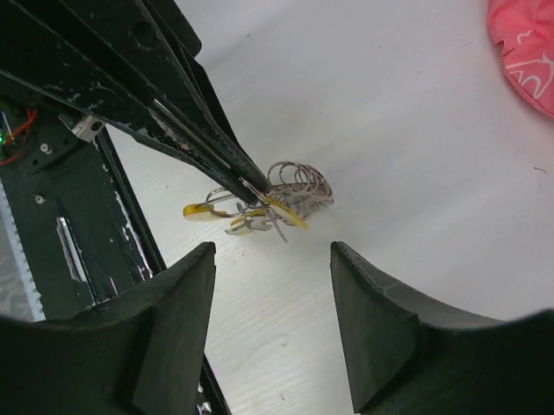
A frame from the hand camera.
- How far away from the viewer does the surface at x=287, y=258 sit (centimetres)? Digits only.
= 28.9
- So how far away from us is the surface at x=169, y=175 in this picture (centimetres)? Digits only.
= 32.8
- Can you tell how far the surface at x=306, y=371 is from the camera (centimetres)? Digits only.
= 26.8
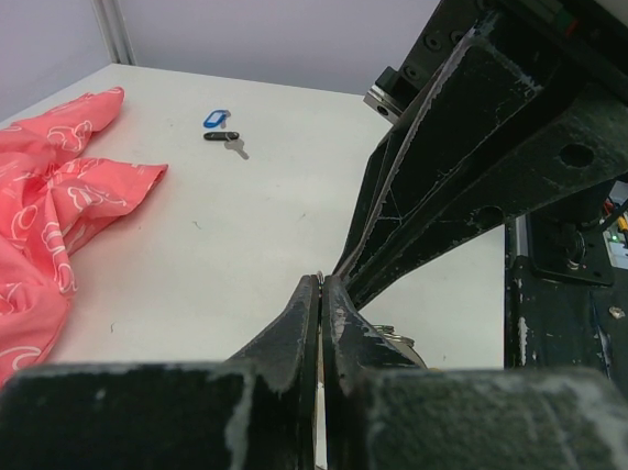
- How far away from the viewer does the surface at x=13, y=114 sit (centimetres)? Digits only.
= 66.9
- So how far away from us is the surface at x=372, y=94 in this picture (centimetres)? Digits only.
= 18.1
- Can you tell how far the surface at x=537, y=279 is from the camera (centimetres)? Digits only.
= 38.4
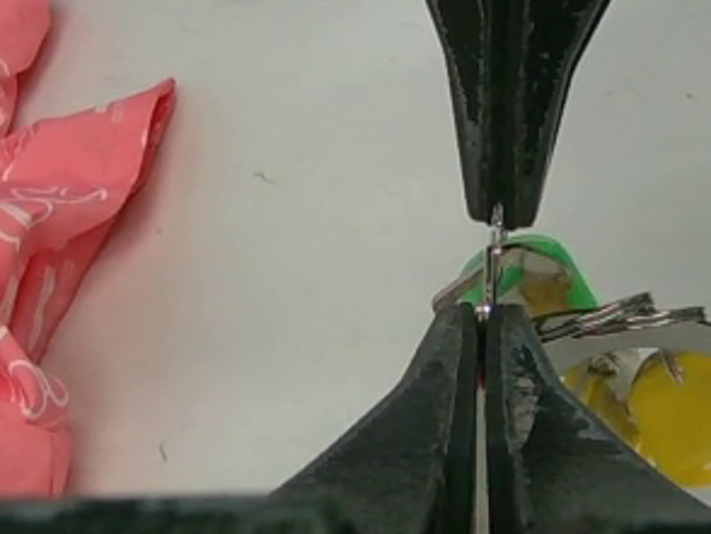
- How far away from the viewer does the surface at x=574, y=105 sit (centimetres)? Digits only.
= 37.6
- So how far away from us is the surface at x=315, y=399 in this picture (centimetres)? Digits only.
= 35.6
- Can you tell how far the surface at x=344, y=30 is from the camera (centimetres)? Digits only.
= 49.4
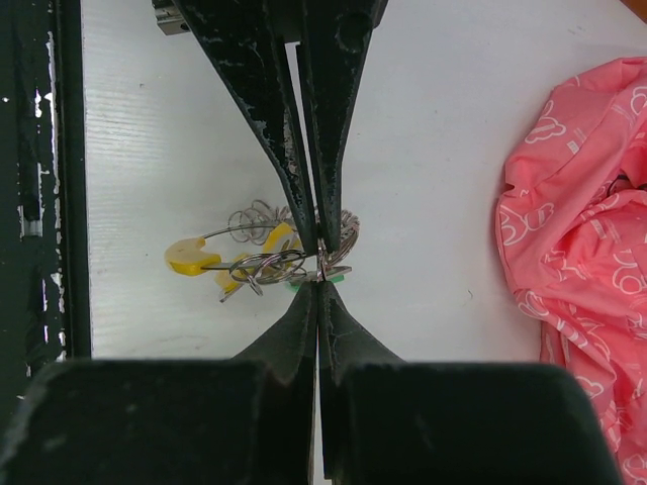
- How far away from the viewer does the surface at x=518, y=214 sit (centimetres)? Digits only.
= 35.4
- So how far away from us is the surface at x=246, y=88 in this picture (centimetres)? Digits only.
= 9.6
- Can you tell how far the surface at x=542, y=283 is from the camera (centimetres)? Digits only.
= 32.4
